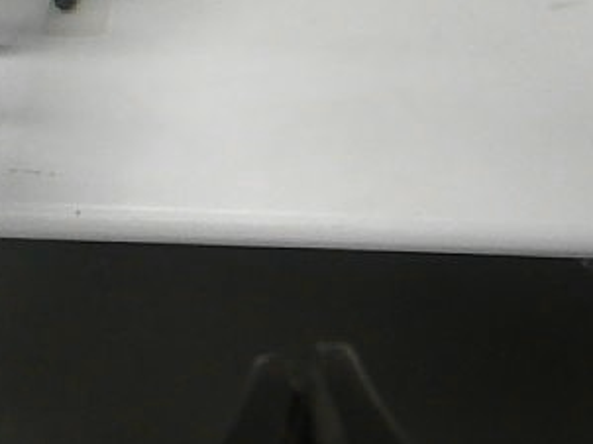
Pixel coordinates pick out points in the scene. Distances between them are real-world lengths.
est. distance the point at (460, 140) to the point at (456, 167): 1.4 centimeters
sensor-to-point at (144, 327) distance: 118.4 centimeters
the point at (16, 346) to the point at (311, 213) dist: 84.9 centimeters
the point at (460, 140) distance from lens: 43.9 centimeters
